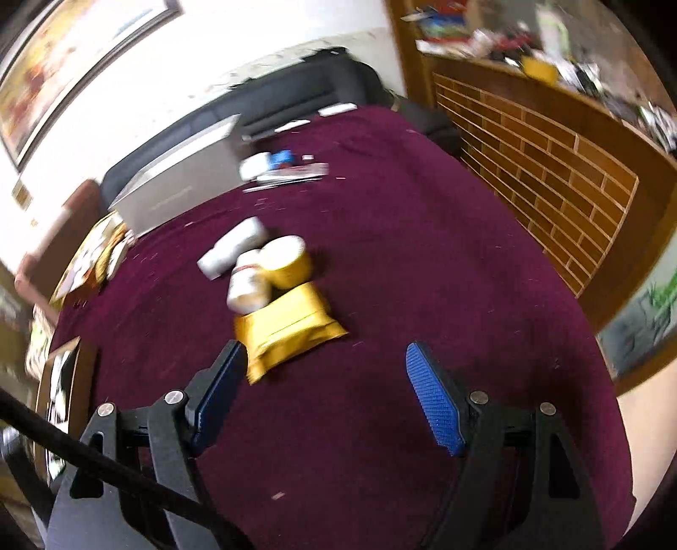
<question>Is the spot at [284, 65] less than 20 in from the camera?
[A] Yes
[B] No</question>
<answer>[B]</answer>
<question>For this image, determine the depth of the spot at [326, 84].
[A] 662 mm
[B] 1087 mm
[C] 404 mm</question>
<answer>[B]</answer>
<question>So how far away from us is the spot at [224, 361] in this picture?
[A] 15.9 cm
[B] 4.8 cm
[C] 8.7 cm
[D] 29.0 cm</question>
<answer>[C]</answer>
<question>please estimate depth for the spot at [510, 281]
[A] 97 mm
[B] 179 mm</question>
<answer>[B]</answer>
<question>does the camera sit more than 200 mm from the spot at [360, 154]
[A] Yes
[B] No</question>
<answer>[A]</answer>
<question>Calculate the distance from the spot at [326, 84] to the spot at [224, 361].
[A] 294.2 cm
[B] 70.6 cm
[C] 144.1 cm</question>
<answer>[C]</answer>
